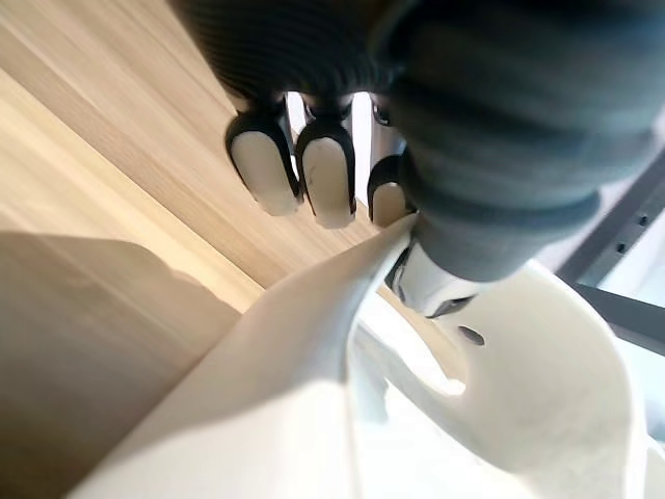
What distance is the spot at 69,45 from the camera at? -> 10.9 cm
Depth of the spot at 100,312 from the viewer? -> 9.6 cm
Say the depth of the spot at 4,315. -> 8.1 cm
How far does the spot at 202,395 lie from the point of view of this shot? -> 8.5 cm
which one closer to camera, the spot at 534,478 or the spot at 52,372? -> the spot at 52,372
